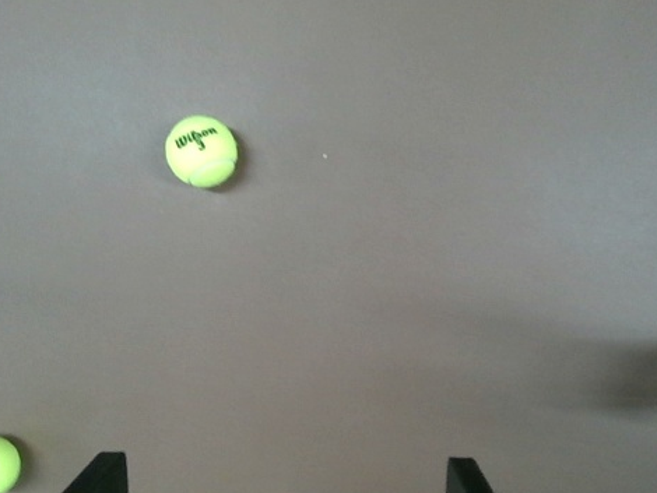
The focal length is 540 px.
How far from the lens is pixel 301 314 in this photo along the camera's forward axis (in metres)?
0.590

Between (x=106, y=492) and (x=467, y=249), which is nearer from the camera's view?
(x=106, y=492)

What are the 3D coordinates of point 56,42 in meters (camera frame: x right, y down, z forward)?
(-0.284, -0.213, 0.573)

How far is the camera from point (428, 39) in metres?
0.570

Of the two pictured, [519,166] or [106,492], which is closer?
[106,492]

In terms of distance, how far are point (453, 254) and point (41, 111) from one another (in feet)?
1.526

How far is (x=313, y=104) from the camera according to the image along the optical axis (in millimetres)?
575

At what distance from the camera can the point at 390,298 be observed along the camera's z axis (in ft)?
1.929

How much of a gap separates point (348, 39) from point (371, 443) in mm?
436

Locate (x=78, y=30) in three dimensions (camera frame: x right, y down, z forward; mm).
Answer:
(-260, -225, 572)

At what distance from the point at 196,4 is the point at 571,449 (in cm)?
62.9

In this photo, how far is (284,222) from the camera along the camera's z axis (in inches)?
22.99

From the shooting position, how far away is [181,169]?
1.734ft

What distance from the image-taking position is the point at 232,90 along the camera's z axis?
1.887 ft

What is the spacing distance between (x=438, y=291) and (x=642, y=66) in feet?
1.018

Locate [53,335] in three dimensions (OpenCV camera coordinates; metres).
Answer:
(-0.308, 0.100, 0.594)

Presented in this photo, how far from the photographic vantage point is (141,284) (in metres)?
0.590

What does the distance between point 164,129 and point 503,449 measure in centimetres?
51.2

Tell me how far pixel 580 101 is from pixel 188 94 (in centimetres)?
40.9

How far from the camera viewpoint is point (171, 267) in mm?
588

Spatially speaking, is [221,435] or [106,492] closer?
[106,492]
